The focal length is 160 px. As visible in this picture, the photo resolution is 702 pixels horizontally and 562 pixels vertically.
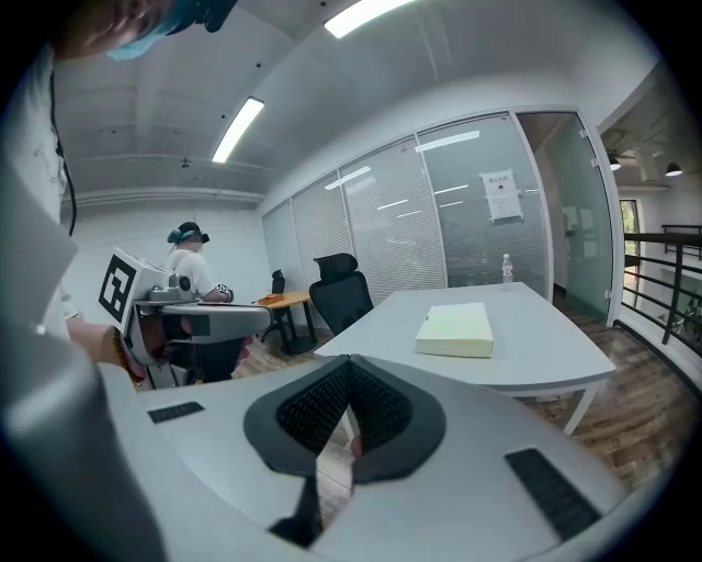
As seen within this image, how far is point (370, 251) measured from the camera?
203.2 centimetres

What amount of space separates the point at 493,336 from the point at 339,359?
25.51 inches

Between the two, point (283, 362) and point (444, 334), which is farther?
point (283, 362)

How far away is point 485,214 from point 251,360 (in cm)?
320.9

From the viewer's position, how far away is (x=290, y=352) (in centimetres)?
204.2

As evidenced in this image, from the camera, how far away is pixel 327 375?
0.085 m

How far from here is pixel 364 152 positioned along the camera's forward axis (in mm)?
1757

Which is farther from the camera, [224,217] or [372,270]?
[224,217]

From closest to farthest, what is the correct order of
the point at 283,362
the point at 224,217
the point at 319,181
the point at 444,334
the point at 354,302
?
the point at 444,334
the point at 354,302
the point at 283,362
the point at 319,181
the point at 224,217

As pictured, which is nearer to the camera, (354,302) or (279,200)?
(354,302)

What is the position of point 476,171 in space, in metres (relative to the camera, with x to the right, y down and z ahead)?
(1.191, -1.024, 1.219)

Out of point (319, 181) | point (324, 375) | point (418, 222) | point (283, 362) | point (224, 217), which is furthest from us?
point (224, 217)

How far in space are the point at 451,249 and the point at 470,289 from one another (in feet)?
2.103

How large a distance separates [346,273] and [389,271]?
94.4 centimetres

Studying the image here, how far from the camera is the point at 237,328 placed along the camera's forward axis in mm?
118

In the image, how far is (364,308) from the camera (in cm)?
118.0

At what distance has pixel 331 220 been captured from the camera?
2.259m

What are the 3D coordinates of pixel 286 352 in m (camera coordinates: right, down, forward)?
(-0.901, 1.024, 2.075)

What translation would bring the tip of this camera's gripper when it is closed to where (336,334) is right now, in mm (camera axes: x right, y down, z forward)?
(-90, 277, 838)

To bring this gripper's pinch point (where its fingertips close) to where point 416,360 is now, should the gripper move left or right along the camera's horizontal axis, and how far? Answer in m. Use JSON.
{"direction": "right", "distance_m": 0.210}

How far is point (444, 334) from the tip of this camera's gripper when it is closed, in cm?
50.7

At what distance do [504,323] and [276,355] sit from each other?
2396mm

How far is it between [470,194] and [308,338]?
8.937ft

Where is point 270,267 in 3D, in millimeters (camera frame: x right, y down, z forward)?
(-1778, -232, 3372)

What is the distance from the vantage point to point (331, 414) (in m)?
0.083

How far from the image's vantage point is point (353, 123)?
5.780 ft

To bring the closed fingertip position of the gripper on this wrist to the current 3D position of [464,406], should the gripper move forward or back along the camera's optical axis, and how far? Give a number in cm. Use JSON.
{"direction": "back", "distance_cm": 5.9}
